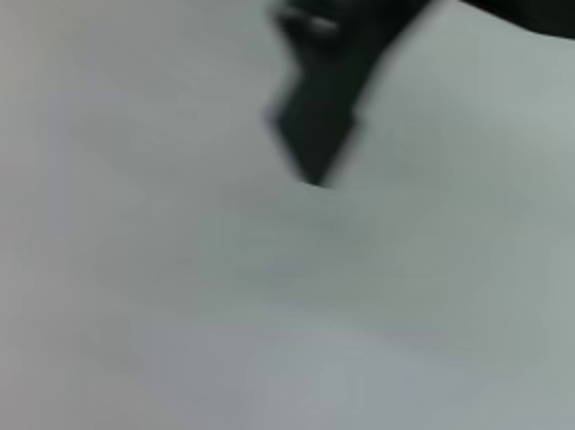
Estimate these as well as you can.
How much is the distance from the spot at (154, 5) to the spot at (263, 257), in millimeters? Roughly is fine. Digits only. Answer: 109
the spot at (373, 356) vs the spot at (150, 60), which is further away Answer: spot at (150, 60)
Let me know the depth of the spot at (154, 5). Use millimeters. Roughly is fine. Digits only. Answer: 428
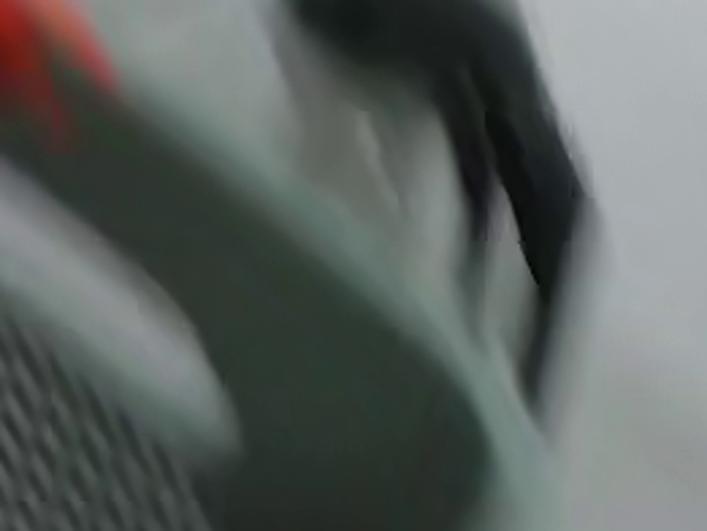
How much is the distance from the spot at (204, 163) to the spot at (348, 125), in millimeters? Roughly is fine. Digits only. Answer: 204
the spot at (115, 464) vs the spot at (545, 125), which is further away Answer: spot at (545, 125)
Let me know the depth of the spot at (659, 475). Use millimeters. Roughly is fine. Digits only. Answer: 573
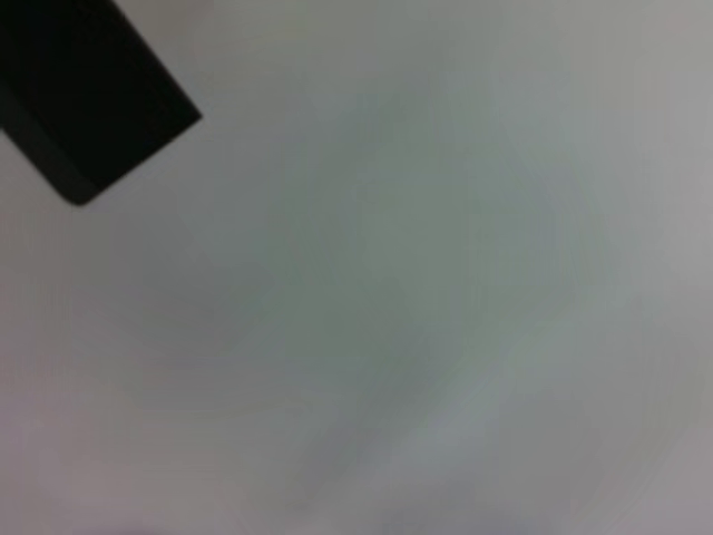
How much is the distance from the spot at (51, 343) to the spot at (397, 47), in millimeters? Roughly is fine. Digits only. Answer: 132
the spot at (397, 47) vs the spot at (51, 343), which is further away Answer: spot at (51, 343)
Let me know the depth of the spot at (313, 426). Use millimeters. Roughly is fine. Digits only. Answer: 195
